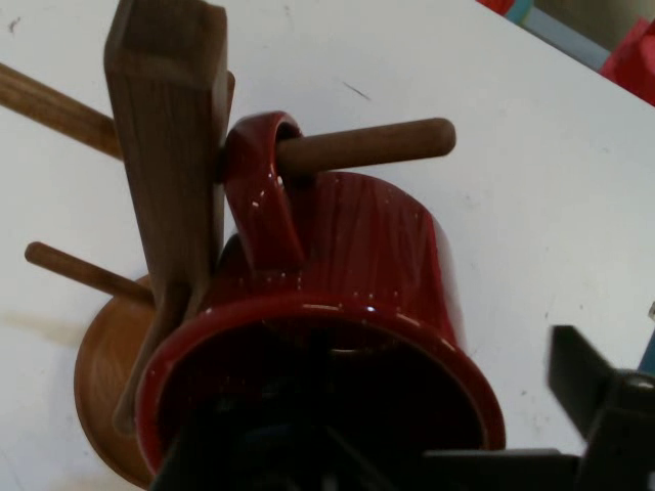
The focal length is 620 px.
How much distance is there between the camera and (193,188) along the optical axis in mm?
152

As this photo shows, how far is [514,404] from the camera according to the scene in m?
0.431

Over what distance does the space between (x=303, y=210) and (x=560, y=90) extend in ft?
1.532

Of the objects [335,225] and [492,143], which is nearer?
[335,225]

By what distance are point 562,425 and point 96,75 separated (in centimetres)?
43.8

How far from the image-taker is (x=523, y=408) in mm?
430

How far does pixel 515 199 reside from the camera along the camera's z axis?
0.505 metres

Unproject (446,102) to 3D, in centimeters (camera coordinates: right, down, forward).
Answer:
(10.3, -12.4, 53.9)

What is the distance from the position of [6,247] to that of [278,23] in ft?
0.960

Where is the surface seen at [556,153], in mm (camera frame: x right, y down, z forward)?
(194, -78, 532)

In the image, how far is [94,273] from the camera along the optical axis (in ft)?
0.849

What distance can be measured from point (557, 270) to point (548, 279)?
0.012 metres

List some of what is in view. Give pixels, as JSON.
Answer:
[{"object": "red mug", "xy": [379, 247]}]

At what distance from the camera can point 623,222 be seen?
510mm

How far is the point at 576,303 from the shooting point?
0.472 metres

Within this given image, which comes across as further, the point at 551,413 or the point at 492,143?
the point at 492,143

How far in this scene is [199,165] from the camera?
0.144 meters

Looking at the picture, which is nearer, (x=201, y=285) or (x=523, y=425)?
(x=201, y=285)
